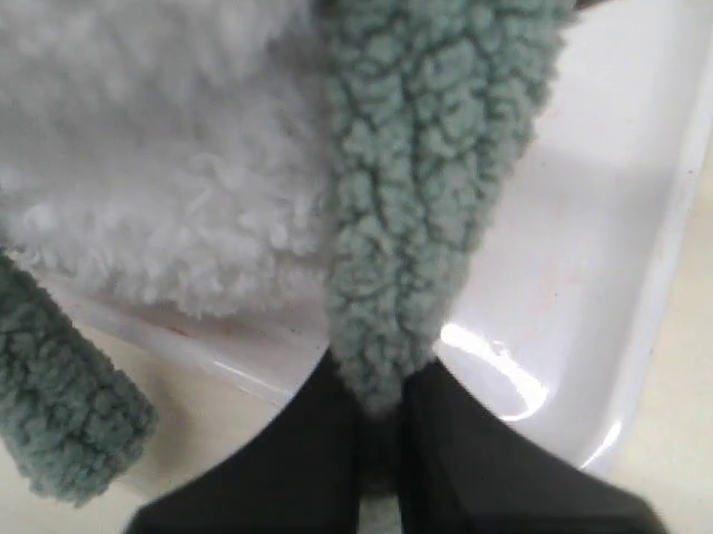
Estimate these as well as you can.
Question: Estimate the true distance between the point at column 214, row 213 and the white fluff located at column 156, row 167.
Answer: 1.2 centimetres

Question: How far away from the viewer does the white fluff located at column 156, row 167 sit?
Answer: 8.8 centimetres

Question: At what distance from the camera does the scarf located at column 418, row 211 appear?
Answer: 8.0 centimetres

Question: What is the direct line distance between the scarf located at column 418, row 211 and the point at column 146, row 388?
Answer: 12.5 centimetres

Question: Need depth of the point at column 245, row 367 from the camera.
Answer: 16.6 centimetres

